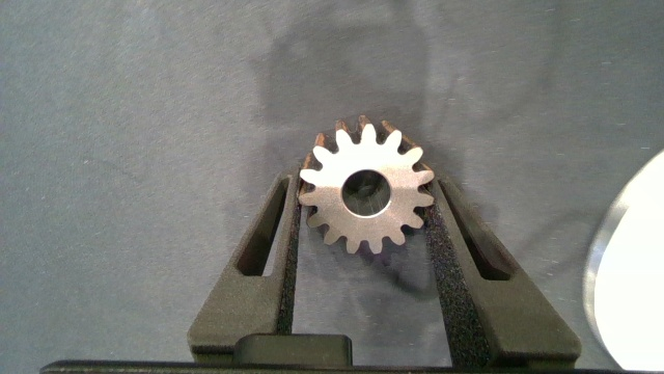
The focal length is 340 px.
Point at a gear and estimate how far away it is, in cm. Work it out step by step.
Position in the image: (356, 209)
Opposite edges: (306, 159), (413, 210)
Size in the image = sqrt((413 - 306)**2 + (210 - 159)**2) = 119 px
True size ~ 4.0 cm
Depth = focal length * true size / size in the image = 340 * 4.0 / 119 = 11.4 cm
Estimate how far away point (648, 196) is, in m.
0.125
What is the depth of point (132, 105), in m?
0.123
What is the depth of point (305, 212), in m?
0.133
